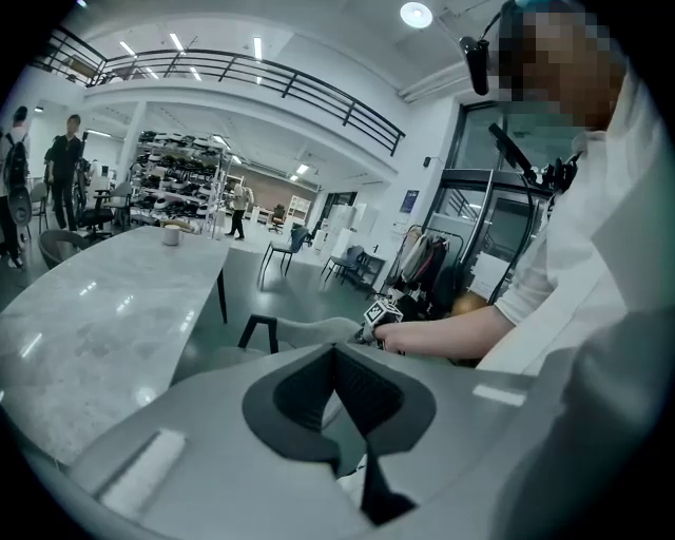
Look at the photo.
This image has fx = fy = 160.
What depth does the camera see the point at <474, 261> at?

1.76 m

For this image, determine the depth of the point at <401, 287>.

2.88 m

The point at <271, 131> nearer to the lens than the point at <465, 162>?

no

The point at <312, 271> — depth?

3.15 m

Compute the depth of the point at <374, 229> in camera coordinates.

3.35 m

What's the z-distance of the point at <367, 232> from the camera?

3.44 m

